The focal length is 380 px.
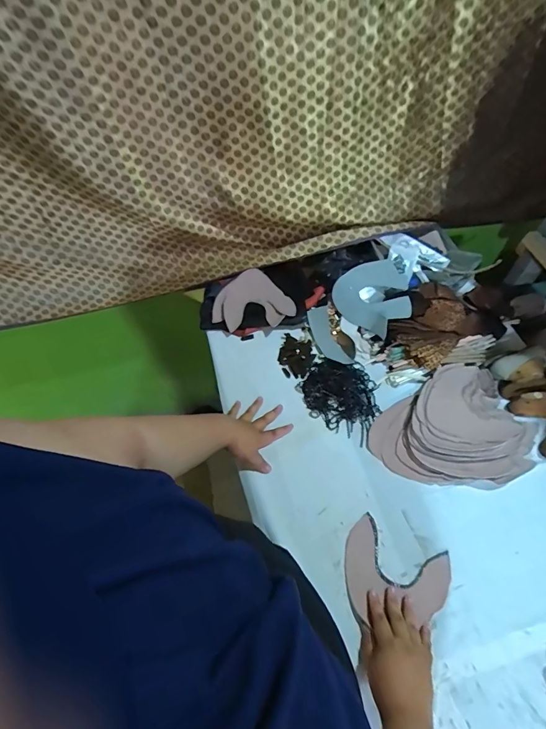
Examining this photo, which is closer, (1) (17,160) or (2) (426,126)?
(1) (17,160)

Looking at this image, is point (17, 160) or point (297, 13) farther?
point (17, 160)

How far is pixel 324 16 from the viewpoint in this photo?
0.62 metres

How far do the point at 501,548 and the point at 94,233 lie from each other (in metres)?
1.03

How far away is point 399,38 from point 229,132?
1.104 feet

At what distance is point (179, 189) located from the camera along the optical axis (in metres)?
0.82

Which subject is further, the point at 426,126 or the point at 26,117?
the point at 426,126

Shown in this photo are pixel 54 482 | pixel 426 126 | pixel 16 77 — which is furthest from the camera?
pixel 426 126

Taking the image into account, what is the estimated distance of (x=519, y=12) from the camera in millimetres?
683

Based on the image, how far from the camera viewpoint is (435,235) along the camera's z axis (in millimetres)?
962

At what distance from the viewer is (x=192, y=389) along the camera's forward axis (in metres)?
1.44

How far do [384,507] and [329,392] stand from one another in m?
0.24

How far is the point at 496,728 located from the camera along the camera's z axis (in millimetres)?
531

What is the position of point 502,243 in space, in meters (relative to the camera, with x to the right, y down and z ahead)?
(0.714, -0.375, 1.193)

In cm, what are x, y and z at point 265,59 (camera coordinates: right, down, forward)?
(-1.2, -51.7, 65.2)

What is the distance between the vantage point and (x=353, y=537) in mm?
658

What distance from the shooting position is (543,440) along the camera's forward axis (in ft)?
2.43

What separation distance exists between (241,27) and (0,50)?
36.5cm

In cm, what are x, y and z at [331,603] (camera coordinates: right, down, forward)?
(9.2, 38.1, 61.2)

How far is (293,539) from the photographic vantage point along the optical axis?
0.66 m

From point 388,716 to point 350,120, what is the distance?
3.187 ft

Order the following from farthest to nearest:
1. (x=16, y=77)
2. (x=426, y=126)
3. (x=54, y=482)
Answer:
(x=426, y=126) > (x=16, y=77) > (x=54, y=482)

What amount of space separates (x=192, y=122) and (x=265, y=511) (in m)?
0.73
